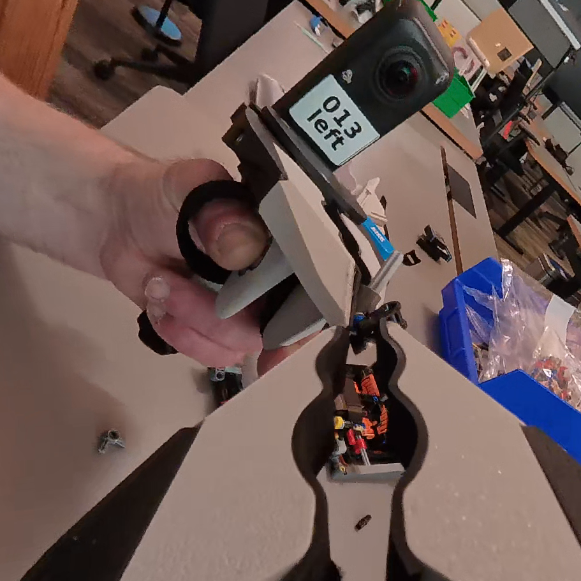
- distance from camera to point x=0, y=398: 304 millimeters
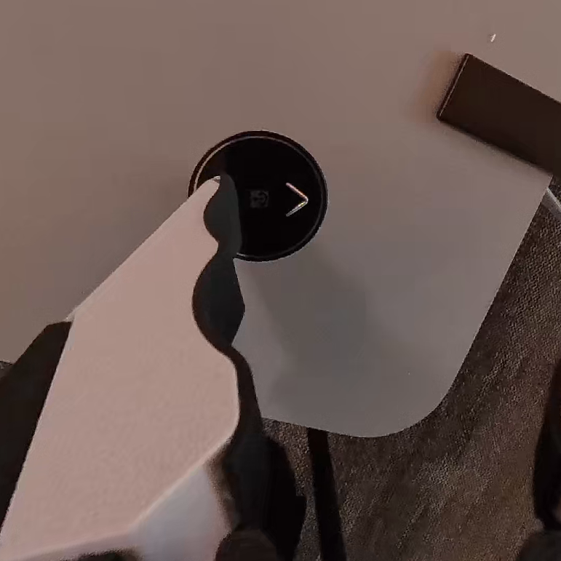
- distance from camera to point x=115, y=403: 82 millimeters
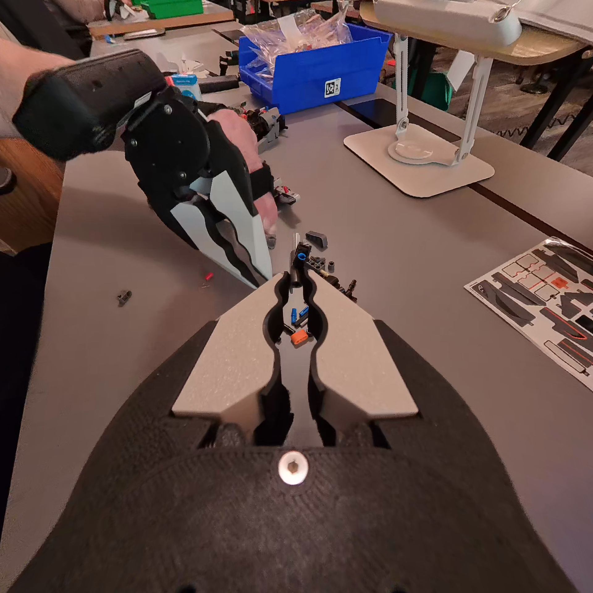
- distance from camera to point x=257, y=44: 539 millimeters
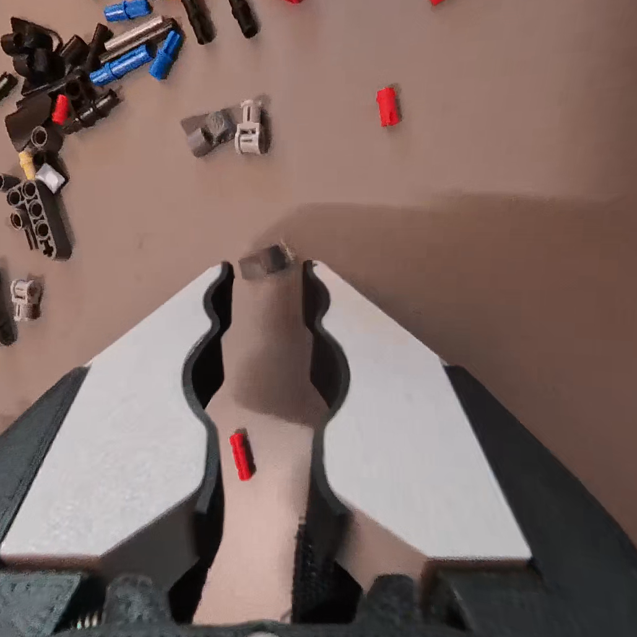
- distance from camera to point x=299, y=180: 159 millimeters
